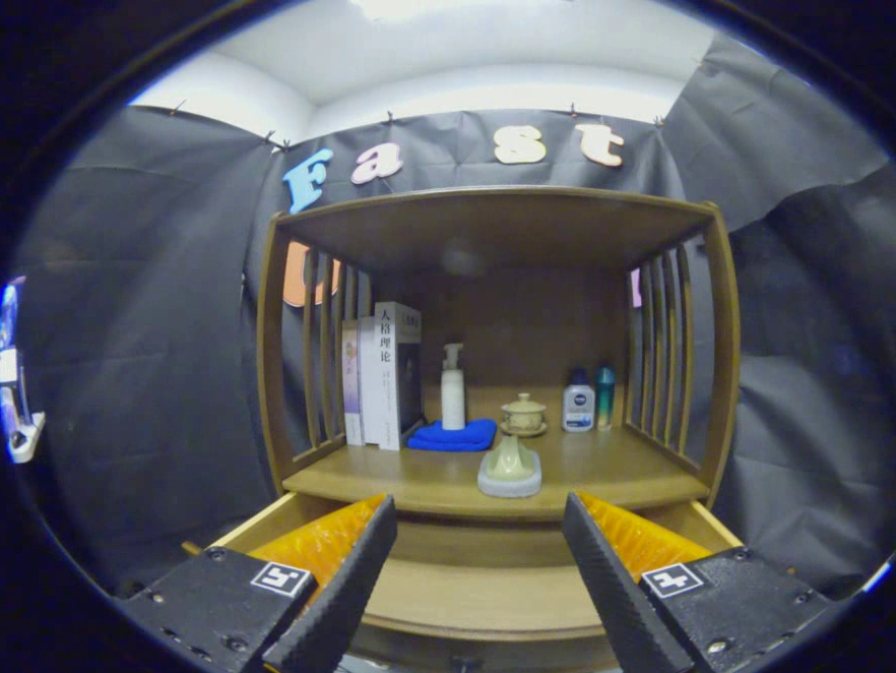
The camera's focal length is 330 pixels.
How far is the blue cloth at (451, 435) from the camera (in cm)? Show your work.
Actual size: about 14.2 cm
Opposite edges: (411, 435), (494, 435)
Size in the image = 494 - 411 = 83 px
Distance = focal length * actual size / size in the image = 330 * 14.2 / 83 = 56.5 cm
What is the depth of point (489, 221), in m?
0.397
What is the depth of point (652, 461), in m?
0.431
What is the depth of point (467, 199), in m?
0.331
